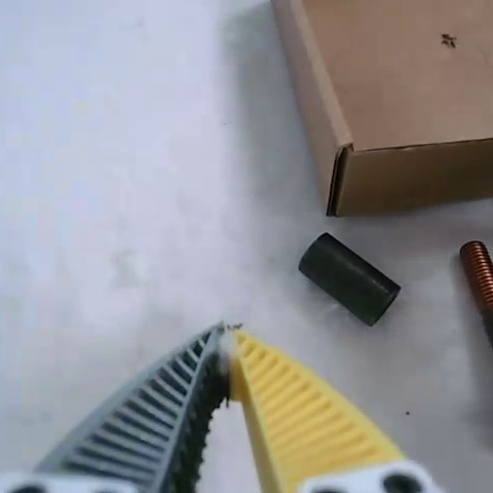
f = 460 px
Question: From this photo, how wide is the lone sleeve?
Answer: 19 mm.

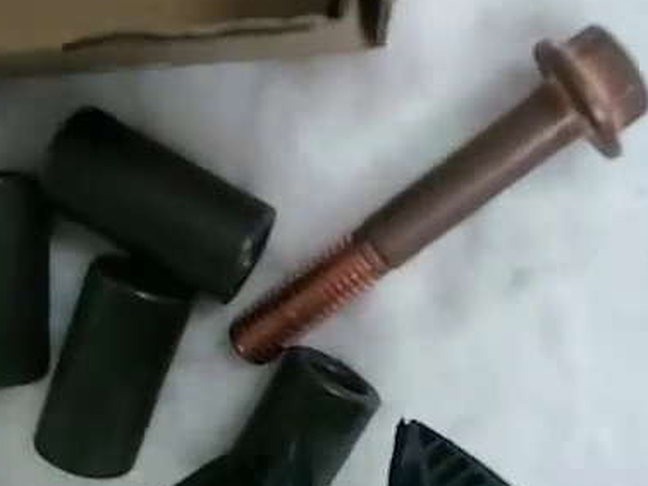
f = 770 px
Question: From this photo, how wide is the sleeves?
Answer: 17 mm.

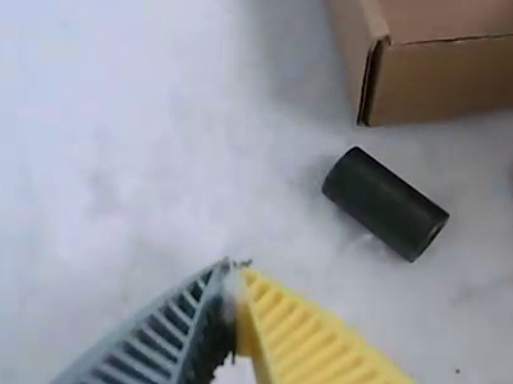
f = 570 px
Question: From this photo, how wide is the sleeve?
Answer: 18 mm.

